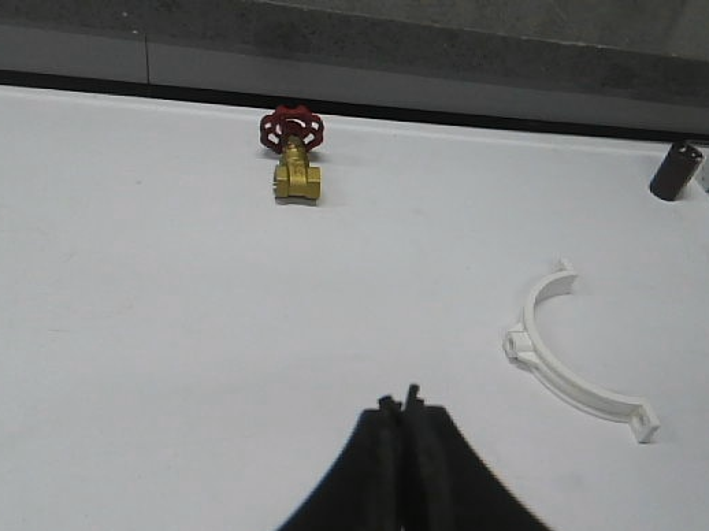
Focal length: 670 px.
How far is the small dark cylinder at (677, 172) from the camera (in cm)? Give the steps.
Physical size: about 2.9 cm
Edge pixels: (661, 163), (689, 180)
Size in the image = sqrt((689 - 661)^2 + (180 - 163)^2) = 33 px
Depth = focal length * physical size / size in the image = 670 * 2.9 / 33 = 58.9 cm
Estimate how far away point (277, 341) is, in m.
0.42
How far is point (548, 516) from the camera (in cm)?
37.6
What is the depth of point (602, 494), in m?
0.39
